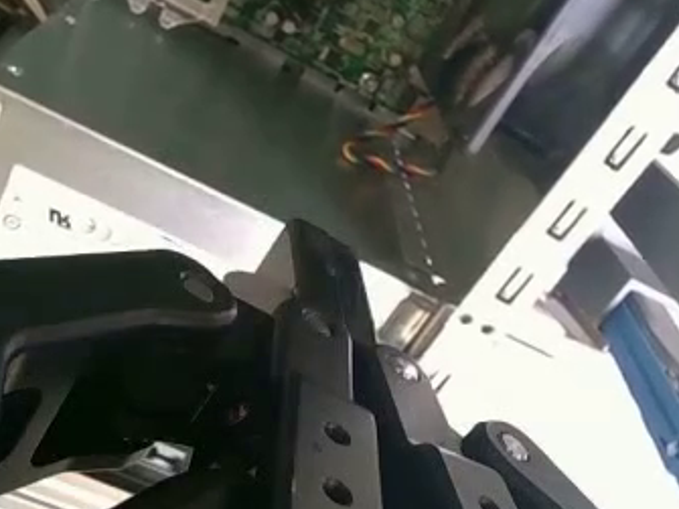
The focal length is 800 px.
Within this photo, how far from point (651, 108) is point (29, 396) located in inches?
6.27

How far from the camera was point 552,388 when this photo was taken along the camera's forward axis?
450 mm

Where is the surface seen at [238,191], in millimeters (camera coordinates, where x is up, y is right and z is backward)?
(17, -28, -224)

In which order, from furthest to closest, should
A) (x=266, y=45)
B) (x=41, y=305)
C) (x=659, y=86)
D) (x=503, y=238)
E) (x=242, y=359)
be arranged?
(x=266, y=45)
(x=503, y=238)
(x=659, y=86)
(x=242, y=359)
(x=41, y=305)

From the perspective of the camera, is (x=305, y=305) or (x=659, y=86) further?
(x=659, y=86)

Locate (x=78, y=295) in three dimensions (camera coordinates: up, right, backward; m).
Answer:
(-0.005, -0.032, -0.095)

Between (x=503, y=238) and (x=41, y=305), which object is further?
(x=503, y=238)

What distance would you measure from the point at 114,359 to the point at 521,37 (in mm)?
158

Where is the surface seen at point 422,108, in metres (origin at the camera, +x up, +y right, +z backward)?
(0.057, 0.032, -0.319)

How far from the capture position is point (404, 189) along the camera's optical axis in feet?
0.979

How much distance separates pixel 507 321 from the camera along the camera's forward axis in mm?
222

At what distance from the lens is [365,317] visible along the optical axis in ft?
0.435

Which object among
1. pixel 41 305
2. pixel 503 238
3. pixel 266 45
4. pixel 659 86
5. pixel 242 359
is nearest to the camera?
pixel 41 305

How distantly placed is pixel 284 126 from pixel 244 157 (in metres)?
0.048

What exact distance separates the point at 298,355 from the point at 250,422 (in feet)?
0.040

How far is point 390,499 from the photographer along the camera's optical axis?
9.8 centimetres

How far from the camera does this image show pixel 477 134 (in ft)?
0.693

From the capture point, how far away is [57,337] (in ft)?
0.287

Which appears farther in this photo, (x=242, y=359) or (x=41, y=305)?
(x=242, y=359)

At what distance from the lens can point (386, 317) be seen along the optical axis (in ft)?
0.776

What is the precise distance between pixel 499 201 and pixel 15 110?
0.134 meters

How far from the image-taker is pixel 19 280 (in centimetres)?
9.2

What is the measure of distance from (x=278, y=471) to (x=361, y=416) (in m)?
0.019
